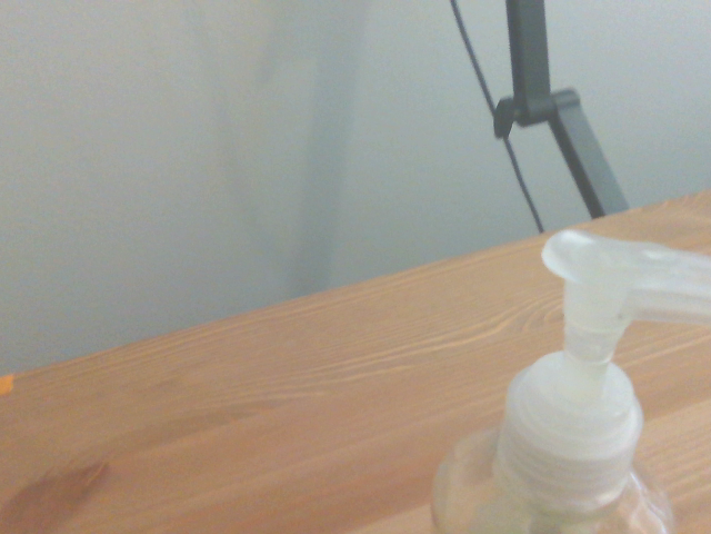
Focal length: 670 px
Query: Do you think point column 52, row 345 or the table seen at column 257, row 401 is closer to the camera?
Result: The table seen at column 257, row 401
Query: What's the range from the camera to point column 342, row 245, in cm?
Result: About 74.4cm
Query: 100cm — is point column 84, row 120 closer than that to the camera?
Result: Yep
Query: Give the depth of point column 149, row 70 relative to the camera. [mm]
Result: About 582mm
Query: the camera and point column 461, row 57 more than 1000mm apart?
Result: Nope
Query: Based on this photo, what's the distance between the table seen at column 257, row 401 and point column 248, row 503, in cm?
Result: About 6.4cm
